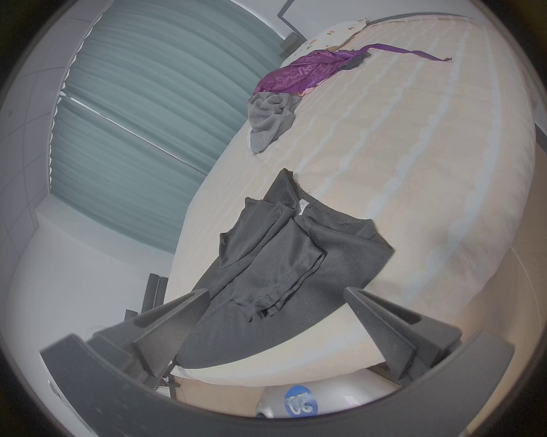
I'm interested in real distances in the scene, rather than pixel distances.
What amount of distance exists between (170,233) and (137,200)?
26.61 inches

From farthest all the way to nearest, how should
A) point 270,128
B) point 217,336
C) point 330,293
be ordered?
point 270,128
point 217,336
point 330,293

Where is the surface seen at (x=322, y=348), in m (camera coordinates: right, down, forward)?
(0.047, 0.123, 0.107)

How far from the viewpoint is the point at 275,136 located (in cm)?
38.8

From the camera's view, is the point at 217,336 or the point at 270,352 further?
the point at 217,336

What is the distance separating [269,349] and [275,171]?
0.314 metres

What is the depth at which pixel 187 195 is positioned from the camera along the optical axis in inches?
64.35

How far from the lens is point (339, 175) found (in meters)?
0.183

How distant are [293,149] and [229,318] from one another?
0.345 m

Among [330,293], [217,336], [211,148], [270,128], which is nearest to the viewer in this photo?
[330,293]

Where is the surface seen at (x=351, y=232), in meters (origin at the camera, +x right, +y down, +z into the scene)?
(0.078, 0.014, 0.137)

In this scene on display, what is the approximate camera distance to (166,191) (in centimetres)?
151.5

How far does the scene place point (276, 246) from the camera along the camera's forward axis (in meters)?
0.198

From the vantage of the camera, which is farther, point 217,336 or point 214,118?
point 214,118

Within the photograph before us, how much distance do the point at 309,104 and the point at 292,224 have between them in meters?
0.376

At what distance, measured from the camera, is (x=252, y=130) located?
1.409ft

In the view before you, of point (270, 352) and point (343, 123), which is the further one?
point (343, 123)

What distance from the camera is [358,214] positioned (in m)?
0.143

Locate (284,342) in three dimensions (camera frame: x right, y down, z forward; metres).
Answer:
(0.013, 0.137, 0.134)

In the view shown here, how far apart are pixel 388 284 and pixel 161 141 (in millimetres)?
1833

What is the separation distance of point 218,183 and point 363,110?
66.9 cm

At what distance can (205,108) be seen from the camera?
1.118 metres

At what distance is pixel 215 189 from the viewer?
71.3cm
